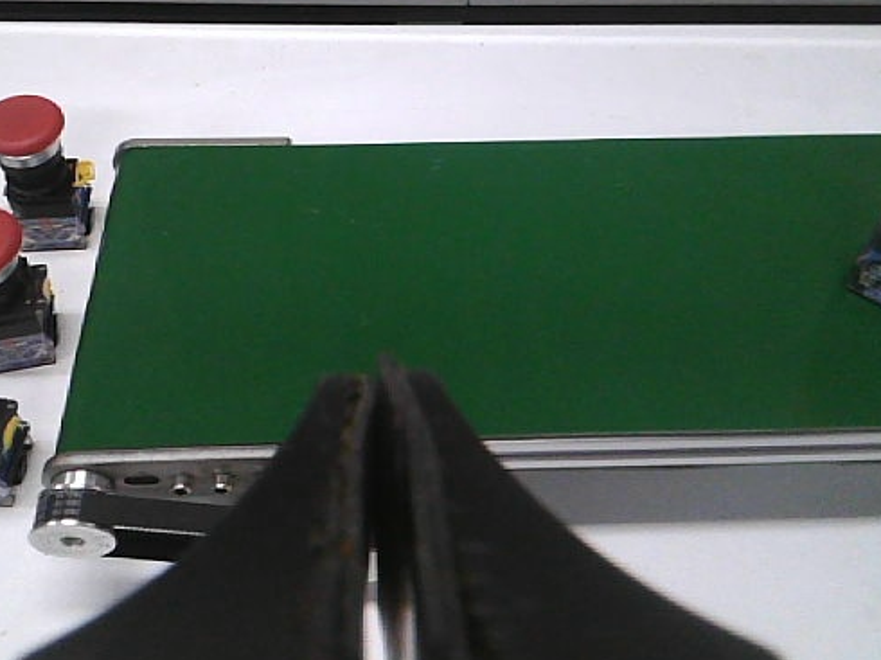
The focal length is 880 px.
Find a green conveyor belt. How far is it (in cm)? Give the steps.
Position in the image: (633, 285)
Opposite edges: (89, 300), (846, 277)
Apparent size = sqrt((846 - 89)^2 + (300 - 277)^2) = 757 px
Real size ≈ 29.8 cm
Distance = focal length * real size / apparent size = 880 * 29.8 / 757 = 34.6 cm
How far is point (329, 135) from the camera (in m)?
0.51
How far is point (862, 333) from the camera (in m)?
0.34
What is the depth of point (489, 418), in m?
0.31
